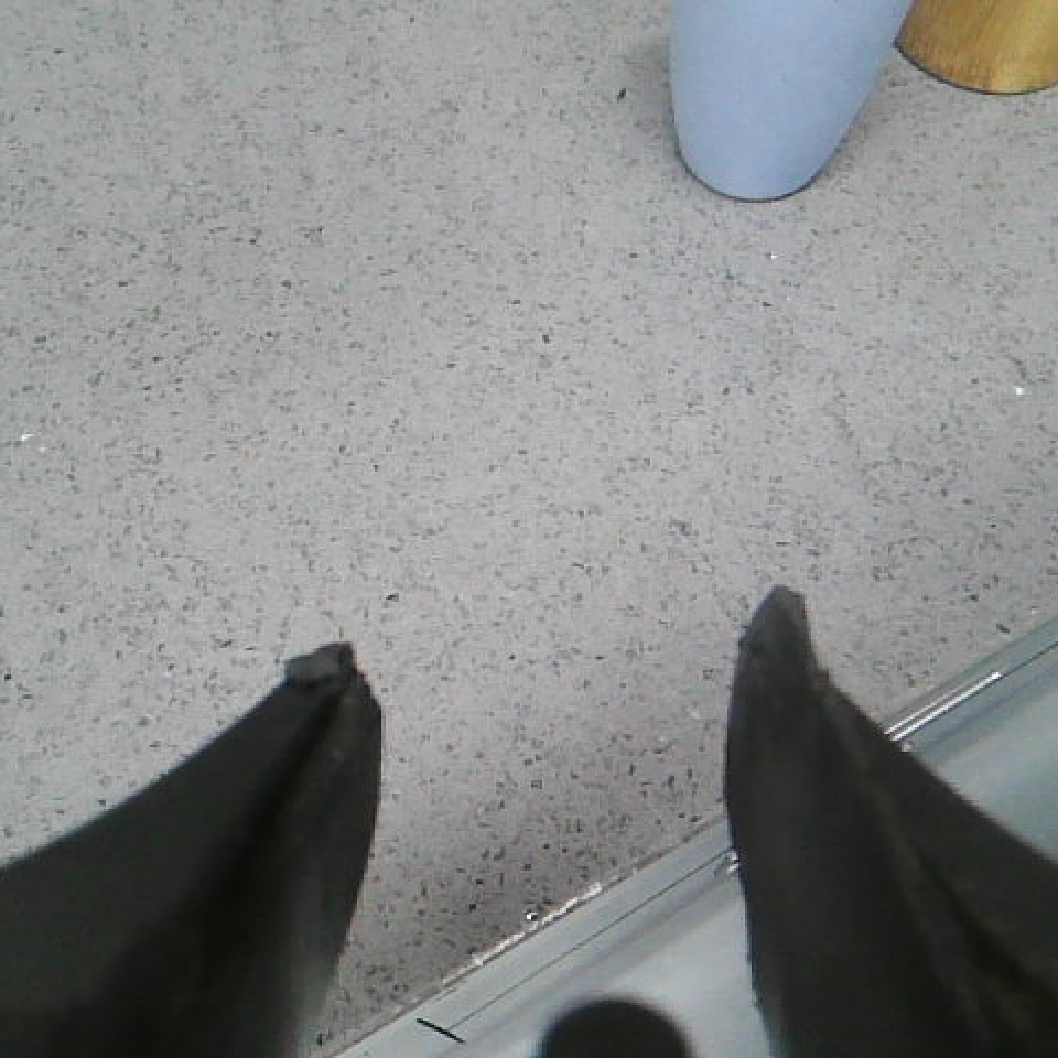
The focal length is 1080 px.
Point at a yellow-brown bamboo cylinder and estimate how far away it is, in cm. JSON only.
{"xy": [992, 45], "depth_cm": 40.4}
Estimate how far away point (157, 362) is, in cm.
35.1
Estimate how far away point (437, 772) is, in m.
0.291
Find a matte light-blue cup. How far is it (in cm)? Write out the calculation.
Pixel: (772, 76)
Endpoints: (673, 100), (865, 100)
Size in pixels = 865 - 673 = 192 px
Physical size ≈ 6.3 cm
Distance = focal length × physical size / size in pixels = 1080 × 6.3 / 192 = 35.4 cm
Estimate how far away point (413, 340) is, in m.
0.358
